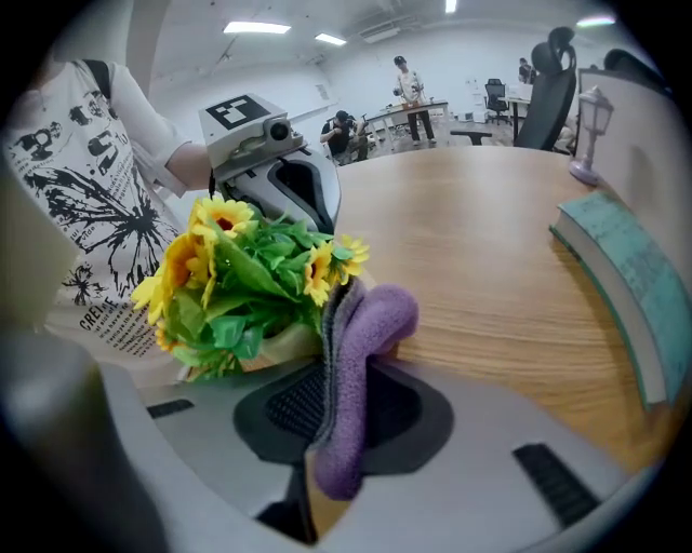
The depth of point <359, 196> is 332 millimeters.
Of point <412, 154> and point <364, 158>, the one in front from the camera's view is point <412, 154>.
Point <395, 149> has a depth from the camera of 2688 millimeters.
